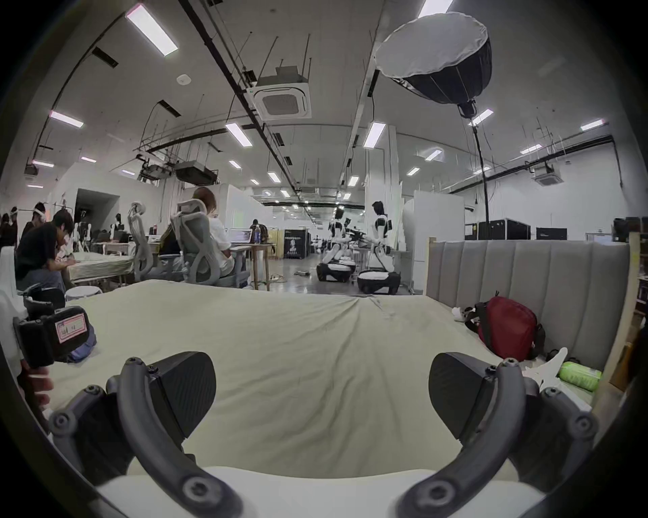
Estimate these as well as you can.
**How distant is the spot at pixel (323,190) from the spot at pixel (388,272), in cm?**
591.6

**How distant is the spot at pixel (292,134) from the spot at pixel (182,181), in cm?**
472.5

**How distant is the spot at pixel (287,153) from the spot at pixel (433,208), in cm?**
625.7

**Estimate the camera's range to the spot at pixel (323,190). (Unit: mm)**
7943

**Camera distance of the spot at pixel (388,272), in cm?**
307.6

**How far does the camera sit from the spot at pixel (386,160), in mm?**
5653

